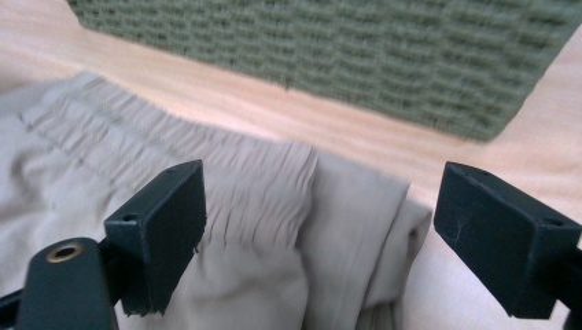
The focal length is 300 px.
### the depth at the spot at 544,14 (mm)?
It's roughly 117 mm from the lens.

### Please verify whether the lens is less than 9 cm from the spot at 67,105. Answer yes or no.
No

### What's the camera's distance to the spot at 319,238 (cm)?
It's 11.8 cm away.

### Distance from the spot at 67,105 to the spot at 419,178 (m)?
0.203 m or so.

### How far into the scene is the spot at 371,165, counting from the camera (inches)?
I'd estimate 6.7 in.

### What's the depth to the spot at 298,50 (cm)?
Estimated at 18.8 cm.

